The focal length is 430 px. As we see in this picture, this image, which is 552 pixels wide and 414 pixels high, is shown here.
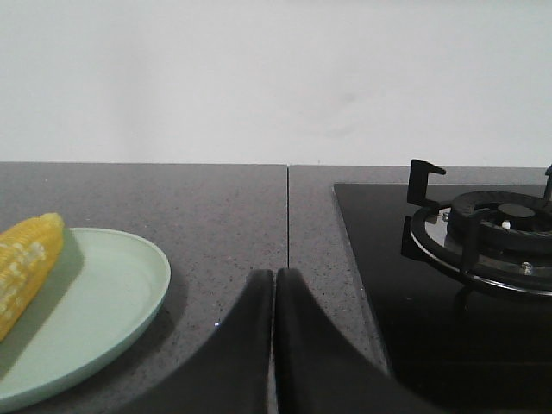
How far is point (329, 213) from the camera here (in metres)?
0.497

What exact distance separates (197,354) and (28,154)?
698 mm

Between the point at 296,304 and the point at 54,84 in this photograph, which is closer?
the point at 296,304

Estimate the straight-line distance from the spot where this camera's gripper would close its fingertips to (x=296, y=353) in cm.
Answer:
4.5

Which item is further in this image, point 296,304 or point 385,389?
point 296,304

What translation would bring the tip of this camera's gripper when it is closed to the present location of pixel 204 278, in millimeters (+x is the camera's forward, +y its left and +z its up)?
(247, 60, -43)

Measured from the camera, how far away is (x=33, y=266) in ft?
0.981

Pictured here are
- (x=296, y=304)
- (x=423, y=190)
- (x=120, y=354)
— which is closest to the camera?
(x=296, y=304)

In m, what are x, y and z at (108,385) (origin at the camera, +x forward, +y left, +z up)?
(0.254, 0.098, -0.114)

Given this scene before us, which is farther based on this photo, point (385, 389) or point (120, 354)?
point (120, 354)

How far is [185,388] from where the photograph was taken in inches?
2.50

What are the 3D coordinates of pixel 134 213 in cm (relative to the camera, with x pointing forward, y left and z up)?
(49.5, 16.2, -2.3)

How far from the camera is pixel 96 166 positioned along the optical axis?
0.651 metres

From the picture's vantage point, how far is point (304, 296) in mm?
98

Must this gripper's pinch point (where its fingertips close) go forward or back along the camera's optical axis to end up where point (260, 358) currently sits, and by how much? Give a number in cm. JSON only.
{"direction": "back", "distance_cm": 4.6}

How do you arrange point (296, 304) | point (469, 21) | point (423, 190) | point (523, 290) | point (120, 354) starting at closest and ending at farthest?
1. point (296, 304)
2. point (120, 354)
3. point (523, 290)
4. point (423, 190)
5. point (469, 21)

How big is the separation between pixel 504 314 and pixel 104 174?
0.525m

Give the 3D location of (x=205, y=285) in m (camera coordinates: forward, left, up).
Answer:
(0.356, 0.057, -0.077)

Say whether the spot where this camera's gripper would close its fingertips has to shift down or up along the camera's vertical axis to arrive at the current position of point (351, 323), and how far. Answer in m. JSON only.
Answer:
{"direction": "down", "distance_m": 0.063}

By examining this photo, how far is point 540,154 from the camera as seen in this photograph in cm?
67.3

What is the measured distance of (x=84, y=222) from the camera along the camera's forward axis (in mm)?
468

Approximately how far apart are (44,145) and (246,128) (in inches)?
12.27

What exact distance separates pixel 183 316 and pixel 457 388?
0.188 m

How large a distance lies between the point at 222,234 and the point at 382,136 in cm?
33.8

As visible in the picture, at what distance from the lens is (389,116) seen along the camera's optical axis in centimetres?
65.1

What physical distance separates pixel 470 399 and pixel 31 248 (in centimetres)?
29.7

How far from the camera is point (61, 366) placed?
0.255 meters
